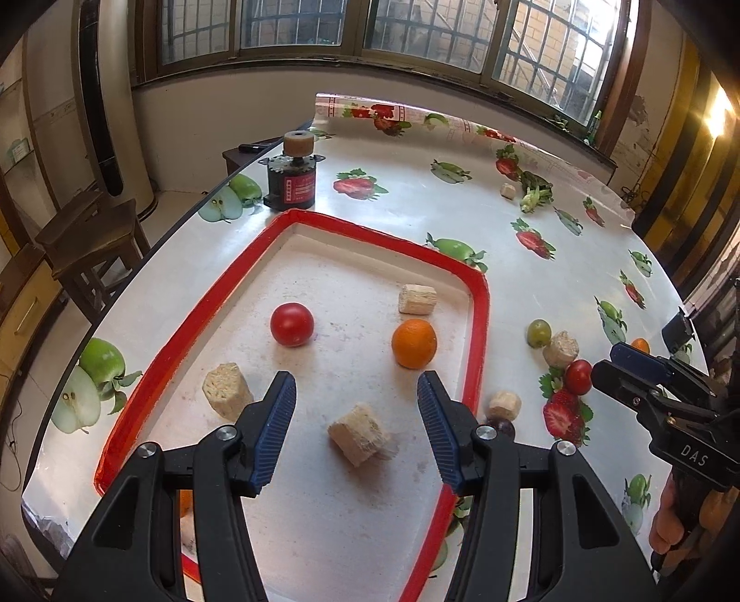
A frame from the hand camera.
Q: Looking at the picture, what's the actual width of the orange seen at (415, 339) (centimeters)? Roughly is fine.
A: Approx. 3 cm
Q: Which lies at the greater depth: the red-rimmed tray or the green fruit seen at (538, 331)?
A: The green fruit
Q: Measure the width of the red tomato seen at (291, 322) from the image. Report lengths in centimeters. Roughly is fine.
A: Approx. 3 cm
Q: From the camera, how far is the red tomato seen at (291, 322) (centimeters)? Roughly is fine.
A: Approx. 19 cm
